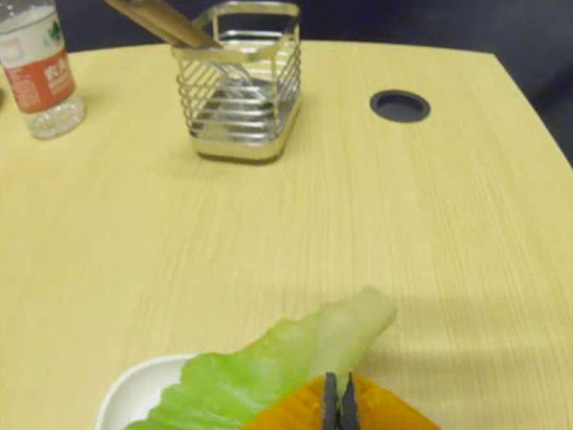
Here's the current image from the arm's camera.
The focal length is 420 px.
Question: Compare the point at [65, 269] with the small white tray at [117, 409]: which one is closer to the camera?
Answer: The closer one is the small white tray at [117, 409].

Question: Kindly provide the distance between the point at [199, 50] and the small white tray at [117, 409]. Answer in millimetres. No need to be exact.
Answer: About 247mm, straight-line.

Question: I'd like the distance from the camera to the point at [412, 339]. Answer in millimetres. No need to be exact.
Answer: I'd say 218mm.

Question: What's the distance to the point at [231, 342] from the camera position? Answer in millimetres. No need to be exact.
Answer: 220mm or so.

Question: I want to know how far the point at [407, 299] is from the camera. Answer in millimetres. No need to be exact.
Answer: 239mm or so.

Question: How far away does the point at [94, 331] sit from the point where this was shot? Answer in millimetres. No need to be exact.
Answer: 220mm.

